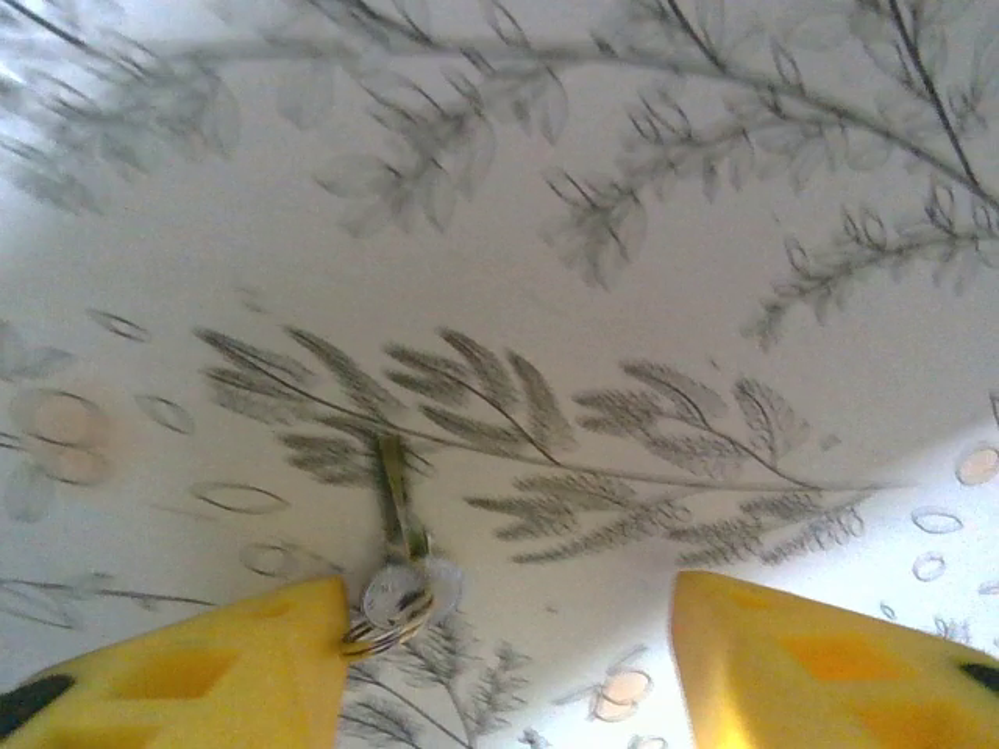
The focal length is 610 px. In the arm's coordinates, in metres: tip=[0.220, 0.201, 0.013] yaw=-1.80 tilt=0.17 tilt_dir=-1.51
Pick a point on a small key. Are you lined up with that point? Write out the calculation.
Small key: pixel (392, 496)
Spot straight below the gripper: (507, 587)
Offset right in the image ≈ -0.017 m
Offset up in the image ≈ 0.020 m
Image right, in the arm's axes = (cos(yaw), sin(yaw)) = (cos(-1.80), sin(-1.80)) = (-0.227, -0.974)
Image up, in the arm's axes = (-sin(yaw), cos(yaw)) = (0.974, -0.227)
Move = offset right · image right + offset up · image up = -0.017 · (-0.227, -0.974) + 0.020 · (0.974, -0.227) = (0.023, 0.012) m
Target = tip + move = (0.220, 0.201) + (0.023, 0.012) = (0.243, 0.213) m
Length of the move = √(0.023² + 0.012²) = 0.026 m
Lined up (within 0.02 m)? 0.026 ≥ 0.02, so no
